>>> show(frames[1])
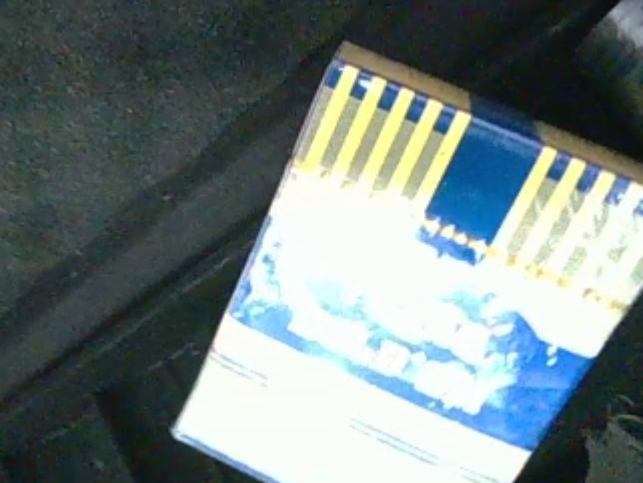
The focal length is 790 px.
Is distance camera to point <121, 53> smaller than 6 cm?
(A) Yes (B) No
(B)
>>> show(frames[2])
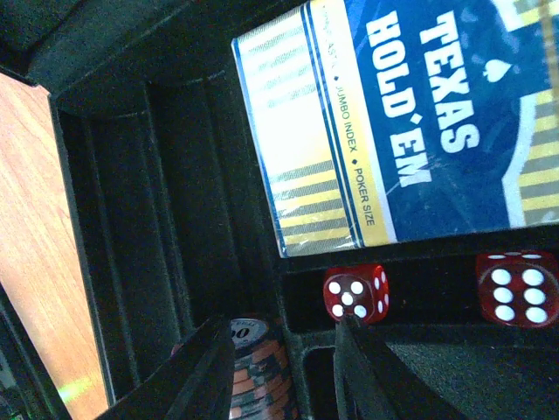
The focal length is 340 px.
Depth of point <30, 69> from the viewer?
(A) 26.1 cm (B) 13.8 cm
(B)
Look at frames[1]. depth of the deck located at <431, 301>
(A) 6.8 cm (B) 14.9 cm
(B)
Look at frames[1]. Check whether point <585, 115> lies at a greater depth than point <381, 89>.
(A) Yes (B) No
(A)
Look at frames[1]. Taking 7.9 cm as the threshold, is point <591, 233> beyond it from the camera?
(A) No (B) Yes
(B)
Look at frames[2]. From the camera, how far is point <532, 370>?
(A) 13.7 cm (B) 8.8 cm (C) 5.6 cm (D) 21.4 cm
(B)
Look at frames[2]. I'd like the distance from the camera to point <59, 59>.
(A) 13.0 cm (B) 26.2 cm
(A)
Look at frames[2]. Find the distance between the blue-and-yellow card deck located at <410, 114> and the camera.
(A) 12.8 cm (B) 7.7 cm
(B)
